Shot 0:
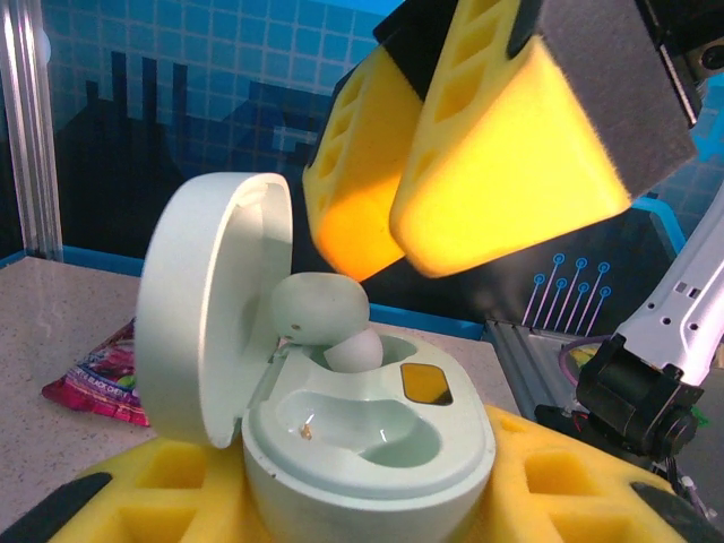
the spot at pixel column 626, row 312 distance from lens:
70.9 cm
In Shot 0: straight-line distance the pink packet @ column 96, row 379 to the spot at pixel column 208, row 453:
39.9 cm
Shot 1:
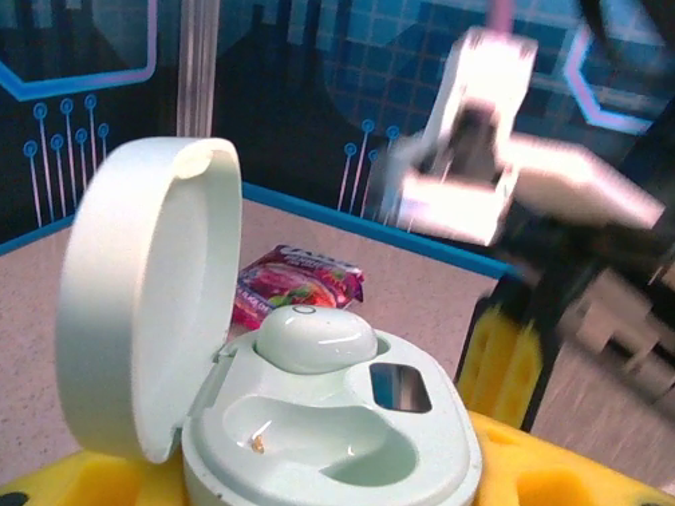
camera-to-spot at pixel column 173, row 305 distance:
7.8 cm
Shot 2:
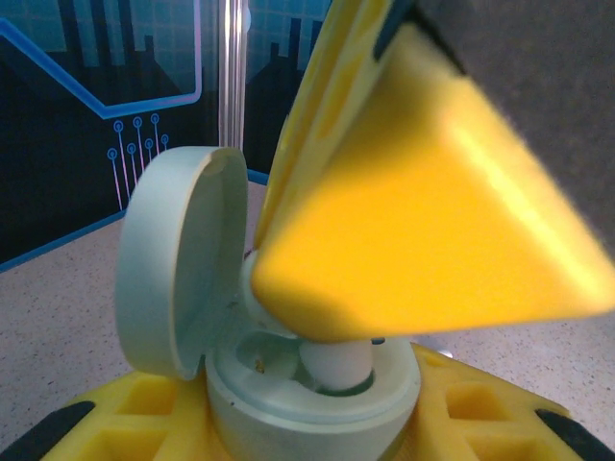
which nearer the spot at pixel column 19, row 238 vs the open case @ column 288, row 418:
The open case @ column 288, row 418
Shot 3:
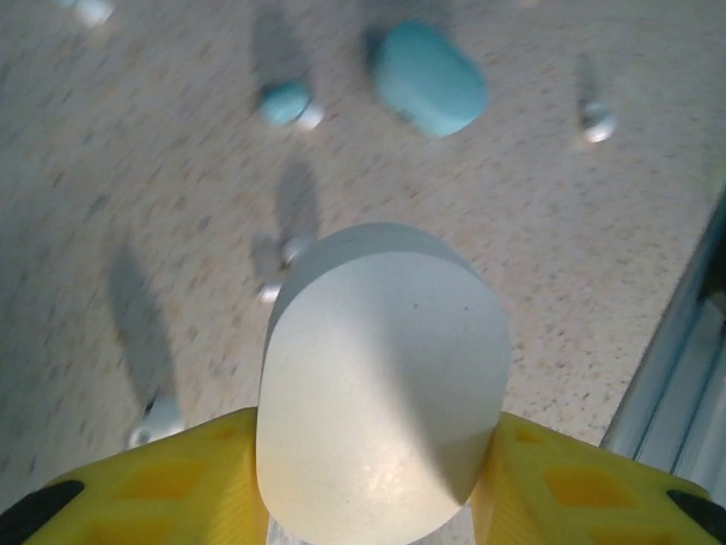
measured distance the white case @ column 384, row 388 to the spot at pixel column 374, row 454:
1.1 cm
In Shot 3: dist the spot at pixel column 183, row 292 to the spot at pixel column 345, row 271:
13.4 cm
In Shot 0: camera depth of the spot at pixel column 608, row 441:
39.4 cm
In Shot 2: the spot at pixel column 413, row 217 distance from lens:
3.5 cm
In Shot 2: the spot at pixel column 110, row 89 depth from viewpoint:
53.9 cm
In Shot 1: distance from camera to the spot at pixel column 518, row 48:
13.7 cm
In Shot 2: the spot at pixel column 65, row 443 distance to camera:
5.2 cm
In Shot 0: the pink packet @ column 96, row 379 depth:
39.4 cm
